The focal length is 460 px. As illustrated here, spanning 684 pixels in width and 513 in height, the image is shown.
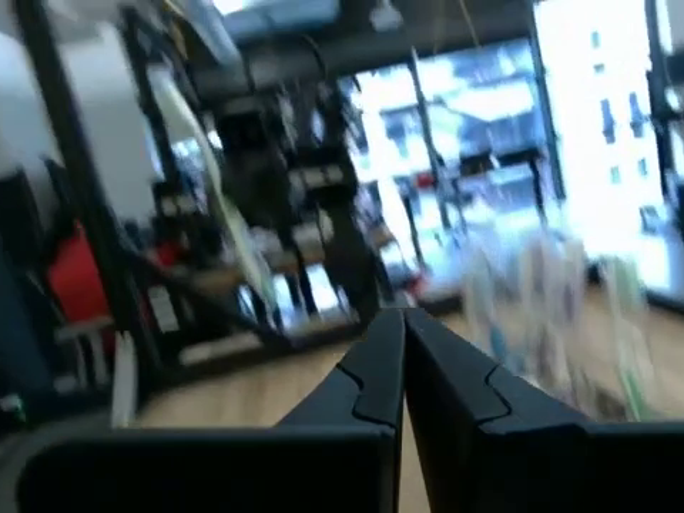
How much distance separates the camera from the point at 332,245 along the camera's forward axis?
718mm

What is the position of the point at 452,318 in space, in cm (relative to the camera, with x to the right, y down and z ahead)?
(17.6, 9.8, 73.0)

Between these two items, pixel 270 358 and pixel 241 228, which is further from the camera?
pixel 270 358

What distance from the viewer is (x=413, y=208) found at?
408.3 cm

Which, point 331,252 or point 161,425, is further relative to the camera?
point 331,252

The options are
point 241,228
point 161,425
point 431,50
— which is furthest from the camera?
point 431,50

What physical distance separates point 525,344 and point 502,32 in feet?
14.411

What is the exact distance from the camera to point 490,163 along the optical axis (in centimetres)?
408.8

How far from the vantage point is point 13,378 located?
754mm

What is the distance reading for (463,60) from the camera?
398.8cm

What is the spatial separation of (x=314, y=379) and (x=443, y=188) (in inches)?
143.39

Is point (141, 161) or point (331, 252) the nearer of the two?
point (331, 252)

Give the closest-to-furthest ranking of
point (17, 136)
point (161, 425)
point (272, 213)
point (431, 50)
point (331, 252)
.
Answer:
1. point (272, 213)
2. point (161, 425)
3. point (331, 252)
4. point (17, 136)
5. point (431, 50)

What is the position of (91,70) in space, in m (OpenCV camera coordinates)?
(-1.841, -1.373, 3.475)

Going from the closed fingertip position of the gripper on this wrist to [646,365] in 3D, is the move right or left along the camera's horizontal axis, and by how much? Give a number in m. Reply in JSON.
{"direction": "right", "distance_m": 0.154}

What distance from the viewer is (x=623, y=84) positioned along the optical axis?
410.6 centimetres

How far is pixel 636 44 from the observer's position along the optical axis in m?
4.029

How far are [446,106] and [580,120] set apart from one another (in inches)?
50.39

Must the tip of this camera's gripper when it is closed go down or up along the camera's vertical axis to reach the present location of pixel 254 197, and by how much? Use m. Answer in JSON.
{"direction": "up", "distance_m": 0.067}

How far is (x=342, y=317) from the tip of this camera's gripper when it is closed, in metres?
0.693

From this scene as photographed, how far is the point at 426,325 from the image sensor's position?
0.093 meters

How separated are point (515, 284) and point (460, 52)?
419.4 centimetres

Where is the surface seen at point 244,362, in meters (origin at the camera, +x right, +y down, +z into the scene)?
(-0.155, 0.169, 0.752)

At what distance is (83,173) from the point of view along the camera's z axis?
67.0 cm

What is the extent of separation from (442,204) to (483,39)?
58.64 inches

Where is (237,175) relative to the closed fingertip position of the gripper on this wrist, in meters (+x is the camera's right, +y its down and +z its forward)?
(-0.097, -0.080, 0.257)

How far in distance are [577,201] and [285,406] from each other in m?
4.339
